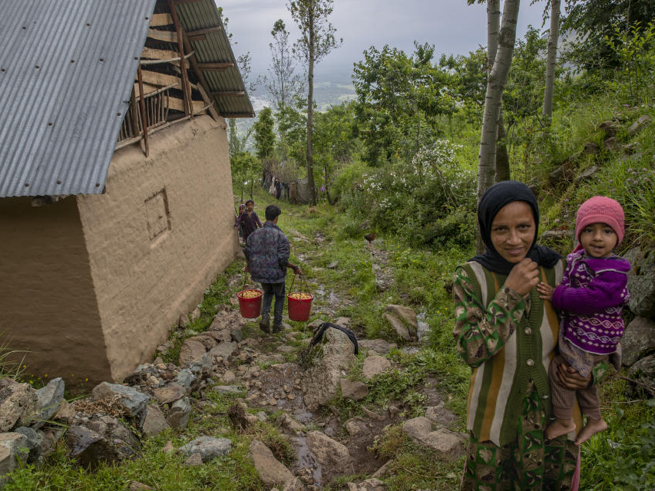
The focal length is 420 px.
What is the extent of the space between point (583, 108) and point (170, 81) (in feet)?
24.7

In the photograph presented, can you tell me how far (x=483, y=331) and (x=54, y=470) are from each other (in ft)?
10.3

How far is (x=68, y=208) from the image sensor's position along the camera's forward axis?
415 centimetres

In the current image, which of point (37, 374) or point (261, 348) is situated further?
point (261, 348)

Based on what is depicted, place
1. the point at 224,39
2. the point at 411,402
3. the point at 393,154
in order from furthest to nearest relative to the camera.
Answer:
the point at 393,154 → the point at 224,39 → the point at 411,402

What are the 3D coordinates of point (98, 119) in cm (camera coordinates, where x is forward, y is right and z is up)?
(427, -232, 128)

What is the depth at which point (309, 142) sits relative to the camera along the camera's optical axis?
17460 millimetres

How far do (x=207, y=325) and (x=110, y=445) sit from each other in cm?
340

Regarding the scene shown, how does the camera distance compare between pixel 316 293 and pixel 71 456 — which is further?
pixel 316 293

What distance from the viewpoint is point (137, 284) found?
5179mm

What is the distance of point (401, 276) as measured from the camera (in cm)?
775

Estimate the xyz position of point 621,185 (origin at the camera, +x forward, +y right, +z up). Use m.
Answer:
(4.50, 3.09, 0.63)

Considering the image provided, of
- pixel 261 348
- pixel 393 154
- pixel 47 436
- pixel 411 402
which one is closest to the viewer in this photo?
pixel 47 436

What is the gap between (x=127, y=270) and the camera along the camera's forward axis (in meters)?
4.98

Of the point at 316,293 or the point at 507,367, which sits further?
the point at 316,293

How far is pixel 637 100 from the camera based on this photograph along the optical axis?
20.5 ft

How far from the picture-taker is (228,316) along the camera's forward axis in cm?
698

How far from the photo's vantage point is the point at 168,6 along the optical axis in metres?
6.66

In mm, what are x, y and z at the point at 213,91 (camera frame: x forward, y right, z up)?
(8644, -2329, 3151)

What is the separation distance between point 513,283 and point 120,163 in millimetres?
4696

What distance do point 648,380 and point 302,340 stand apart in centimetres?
407

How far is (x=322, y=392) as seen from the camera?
470cm

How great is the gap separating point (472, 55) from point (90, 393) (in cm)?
1355
